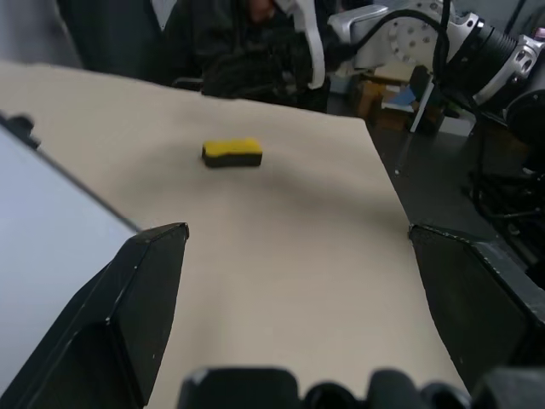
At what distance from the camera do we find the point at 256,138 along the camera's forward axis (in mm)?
457

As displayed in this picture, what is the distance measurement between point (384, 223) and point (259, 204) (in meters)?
0.129

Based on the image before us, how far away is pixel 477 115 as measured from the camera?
318 mm

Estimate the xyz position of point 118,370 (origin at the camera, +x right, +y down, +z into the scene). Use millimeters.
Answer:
(-29, 31, 63)

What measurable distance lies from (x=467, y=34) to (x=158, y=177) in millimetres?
311

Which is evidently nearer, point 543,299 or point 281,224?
point 543,299

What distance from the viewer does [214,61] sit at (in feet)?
1.008

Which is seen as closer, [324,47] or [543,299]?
[543,299]

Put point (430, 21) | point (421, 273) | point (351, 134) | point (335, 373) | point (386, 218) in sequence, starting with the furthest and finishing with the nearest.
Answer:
1. point (351, 134)
2. point (386, 218)
3. point (430, 21)
4. point (335, 373)
5. point (421, 273)

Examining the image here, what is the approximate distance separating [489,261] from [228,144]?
1.135 ft

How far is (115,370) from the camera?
2.47 inches

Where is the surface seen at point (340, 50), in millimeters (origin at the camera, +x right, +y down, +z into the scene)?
(59, -135, 290)

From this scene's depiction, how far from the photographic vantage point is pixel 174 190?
327 millimetres

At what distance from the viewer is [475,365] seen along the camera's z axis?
2.80 inches

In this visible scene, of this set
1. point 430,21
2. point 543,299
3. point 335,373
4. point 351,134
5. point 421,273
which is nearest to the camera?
point 543,299

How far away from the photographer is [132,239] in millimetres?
77

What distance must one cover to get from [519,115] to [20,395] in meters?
0.367

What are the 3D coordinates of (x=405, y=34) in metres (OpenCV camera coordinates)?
(0.119, -0.153, 0.298)

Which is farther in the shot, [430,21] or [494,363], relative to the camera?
[430,21]

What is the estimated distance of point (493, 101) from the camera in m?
0.305

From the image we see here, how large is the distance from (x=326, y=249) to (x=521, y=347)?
234 millimetres

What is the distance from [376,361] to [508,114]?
0.817ft

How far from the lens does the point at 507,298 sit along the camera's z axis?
0.063m
